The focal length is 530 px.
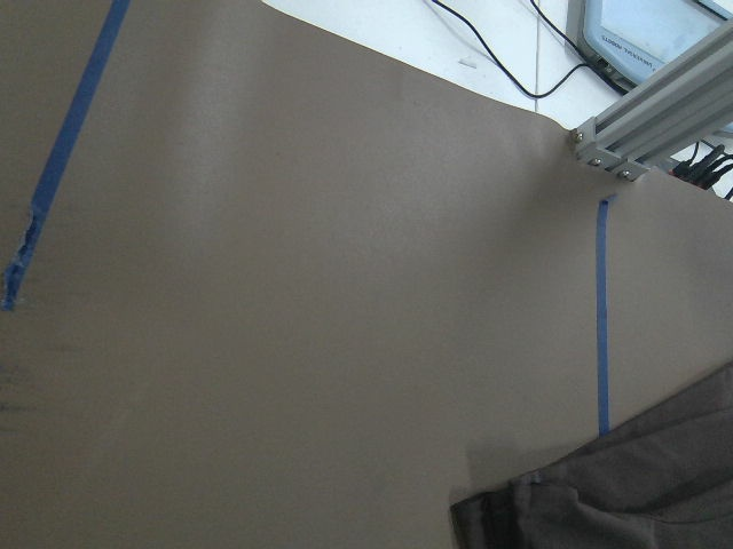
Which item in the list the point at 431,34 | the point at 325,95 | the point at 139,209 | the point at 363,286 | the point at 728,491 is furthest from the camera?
the point at 431,34

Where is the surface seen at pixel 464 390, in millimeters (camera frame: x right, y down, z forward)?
(66, 77, 363)

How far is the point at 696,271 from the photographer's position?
484 mm

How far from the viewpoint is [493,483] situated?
0.351 metres

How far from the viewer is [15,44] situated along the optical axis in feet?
1.040

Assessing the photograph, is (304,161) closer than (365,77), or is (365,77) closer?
(304,161)

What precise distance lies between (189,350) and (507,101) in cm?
46.6

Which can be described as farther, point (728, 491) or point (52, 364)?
point (728, 491)

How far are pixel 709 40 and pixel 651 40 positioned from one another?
16.05 inches

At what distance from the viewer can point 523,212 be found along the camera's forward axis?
42.7 cm

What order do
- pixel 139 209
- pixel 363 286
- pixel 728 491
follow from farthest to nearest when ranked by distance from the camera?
pixel 728 491 > pixel 363 286 > pixel 139 209

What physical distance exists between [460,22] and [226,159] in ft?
1.309

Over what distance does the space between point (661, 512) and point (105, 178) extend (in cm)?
44.7

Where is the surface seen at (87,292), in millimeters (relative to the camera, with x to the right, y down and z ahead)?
(-154, 8, 294)

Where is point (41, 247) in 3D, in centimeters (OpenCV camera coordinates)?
(-17.8, -1.6, 29.1)

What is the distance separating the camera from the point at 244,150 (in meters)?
0.352

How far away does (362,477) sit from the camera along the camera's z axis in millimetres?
321

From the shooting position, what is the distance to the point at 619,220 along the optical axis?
464 mm

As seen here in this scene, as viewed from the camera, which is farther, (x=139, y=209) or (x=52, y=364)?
(x=139, y=209)

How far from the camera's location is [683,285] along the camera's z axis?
47.2cm

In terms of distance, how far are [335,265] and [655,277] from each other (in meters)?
0.293

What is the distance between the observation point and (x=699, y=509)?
407 millimetres

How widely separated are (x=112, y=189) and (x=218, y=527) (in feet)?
0.661
